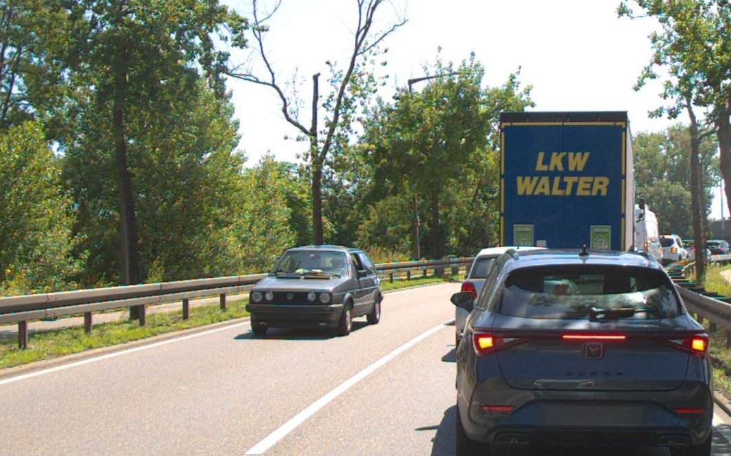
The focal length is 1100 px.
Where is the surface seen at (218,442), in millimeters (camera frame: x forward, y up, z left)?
(8537, -1561, 1109)

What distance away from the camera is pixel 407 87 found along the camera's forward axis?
43735 mm

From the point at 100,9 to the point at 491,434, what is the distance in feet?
53.2

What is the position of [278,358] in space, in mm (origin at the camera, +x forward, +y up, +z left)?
(14709, -1648, 1130)

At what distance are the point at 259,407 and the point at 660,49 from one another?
1235 cm

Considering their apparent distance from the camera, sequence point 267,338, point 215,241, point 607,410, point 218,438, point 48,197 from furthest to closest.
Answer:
point 215,241
point 48,197
point 267,338
point 218,438
point 607,410

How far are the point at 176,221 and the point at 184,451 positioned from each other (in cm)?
2527

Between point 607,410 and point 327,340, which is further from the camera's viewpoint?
point 327,340

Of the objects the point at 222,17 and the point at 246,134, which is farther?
the point at 246,134

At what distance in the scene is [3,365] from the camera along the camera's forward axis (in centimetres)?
1295

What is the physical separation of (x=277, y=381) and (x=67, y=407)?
8.50ft

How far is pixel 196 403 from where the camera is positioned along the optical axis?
10.5 metres

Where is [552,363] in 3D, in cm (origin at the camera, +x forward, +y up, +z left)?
(663, -79, -113)

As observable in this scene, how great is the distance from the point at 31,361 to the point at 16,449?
5.41 meters

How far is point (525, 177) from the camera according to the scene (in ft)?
72.8

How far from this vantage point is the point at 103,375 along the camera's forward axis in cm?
1288

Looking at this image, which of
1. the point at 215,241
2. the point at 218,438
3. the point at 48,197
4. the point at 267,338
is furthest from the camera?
the point at 215,241

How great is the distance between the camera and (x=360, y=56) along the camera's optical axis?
3210 cm

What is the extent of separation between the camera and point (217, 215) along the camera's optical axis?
34.4 metres

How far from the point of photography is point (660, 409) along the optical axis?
6.49 metres

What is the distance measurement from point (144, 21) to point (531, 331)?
43.7 feet

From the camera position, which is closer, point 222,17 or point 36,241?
point 222,17

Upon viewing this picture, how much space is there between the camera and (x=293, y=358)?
1469 cm
